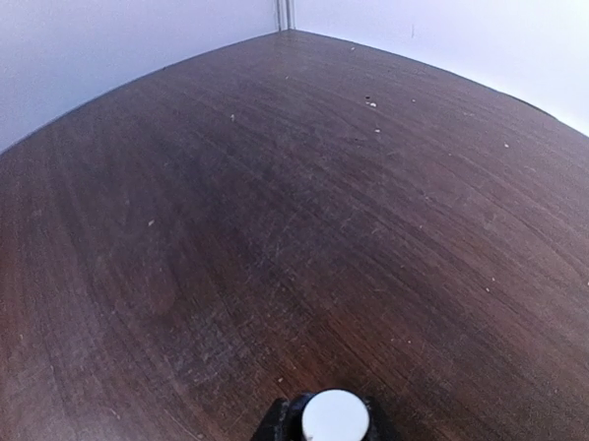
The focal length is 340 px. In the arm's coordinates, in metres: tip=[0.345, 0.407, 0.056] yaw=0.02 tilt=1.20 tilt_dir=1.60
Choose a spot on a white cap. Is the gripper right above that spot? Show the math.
White cap: at (336, 417)
Going straight down, the gripper lands at: (325, 412)
Gap right in the image: about 0.003 m
Gap up in the image: about -0.008 m
Image right, in the arm's axes = (cos(yaw), sin(yaw)) = (cos(0.02), sin(0.02)) = (1.000, 0.020)
Image up, in the arm's axes = (-sin(yaw), cos(yaw)) = (-0.020, 1.000)
Move = gap right * image right + gap up * image up = 0.003 * (1.000, 0.020) + (-0.008) * (-0.020, 1.000) = (0.003, -0.008) m
Goal = tip + move = (0.345, 0.407) + (0.003, -0.008) = (0.348, 0.399) m
Distance to move = sqrt(0.003^2 + (-0.008)^2) = 0.009 m
Lined up (within 0.02 m)? 0.009 < 0.02, so yes
